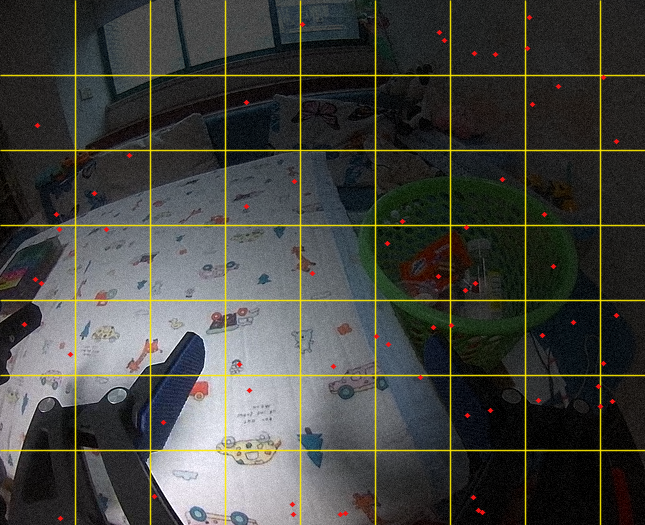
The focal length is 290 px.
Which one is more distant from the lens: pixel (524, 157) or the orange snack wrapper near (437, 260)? pixel (524, 157)
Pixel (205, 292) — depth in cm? about 31.5 centimetres
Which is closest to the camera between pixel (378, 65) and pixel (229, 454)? pixel (229, 454)
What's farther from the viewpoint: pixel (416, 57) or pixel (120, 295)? pixel (416, 57)
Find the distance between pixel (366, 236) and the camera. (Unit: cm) about 32.4 centimetres
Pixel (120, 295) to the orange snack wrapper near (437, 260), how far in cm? about 46.0 centimetres
